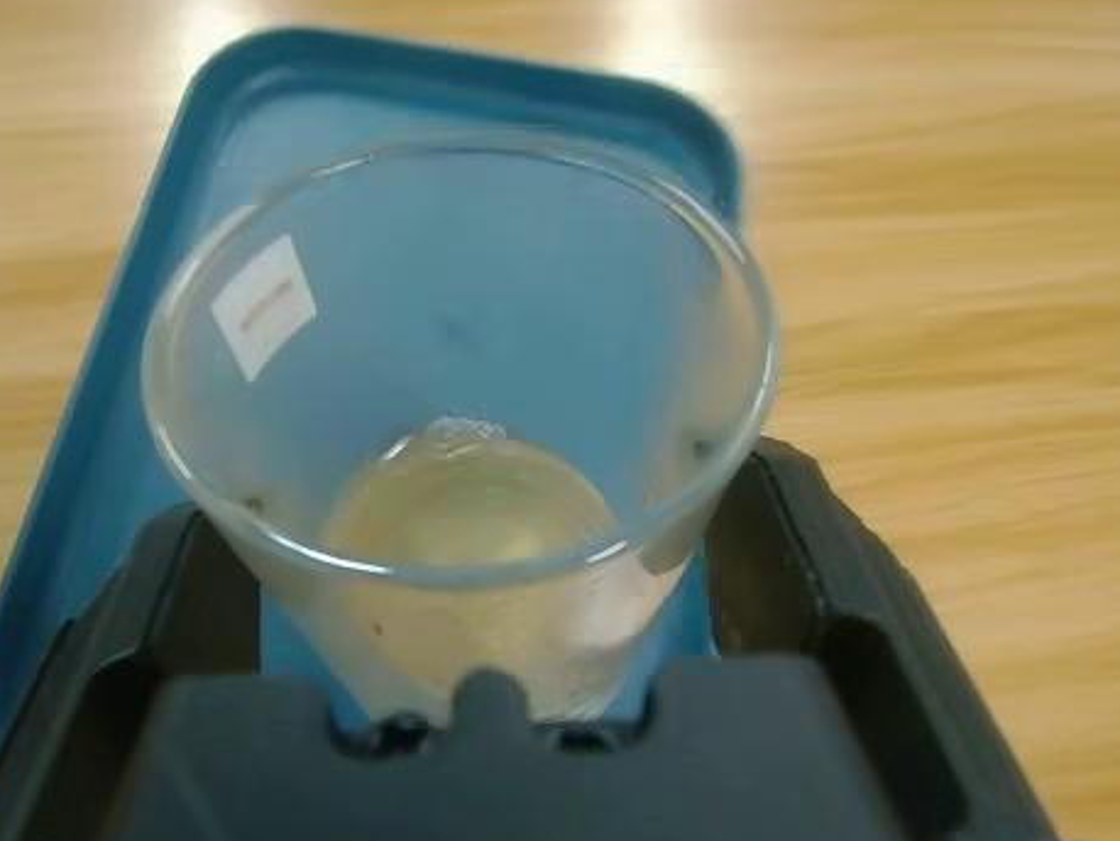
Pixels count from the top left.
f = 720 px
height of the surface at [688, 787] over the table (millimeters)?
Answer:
It's 131 mm up.
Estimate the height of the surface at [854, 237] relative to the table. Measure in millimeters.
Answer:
Its height is 0 mm.
